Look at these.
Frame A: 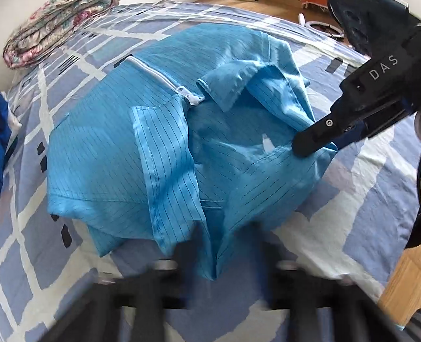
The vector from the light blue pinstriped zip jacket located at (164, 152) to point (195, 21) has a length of 43 centimetres.
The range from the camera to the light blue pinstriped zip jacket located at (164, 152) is 15 centimetres.
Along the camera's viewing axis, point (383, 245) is 13 centimetres out.
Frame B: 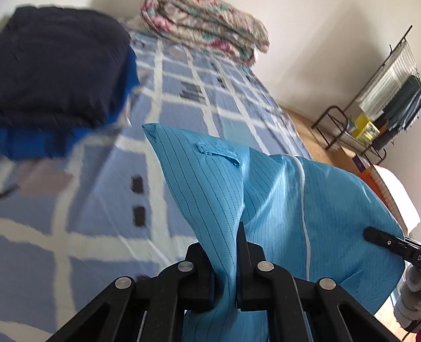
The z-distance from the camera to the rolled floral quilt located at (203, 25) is 83 centimetres.
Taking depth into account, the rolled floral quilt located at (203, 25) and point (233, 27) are 15 centimetres apart.
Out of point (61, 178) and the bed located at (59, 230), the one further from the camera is point (61, 178).
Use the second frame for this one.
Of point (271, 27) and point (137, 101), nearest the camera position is point (137, 101).
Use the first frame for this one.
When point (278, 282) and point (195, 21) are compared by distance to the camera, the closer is point (278, 282).
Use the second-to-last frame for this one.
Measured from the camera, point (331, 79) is 24 centimetres away.
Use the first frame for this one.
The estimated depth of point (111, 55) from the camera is 39 centimetres.
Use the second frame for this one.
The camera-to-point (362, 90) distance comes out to 139 centimetres.
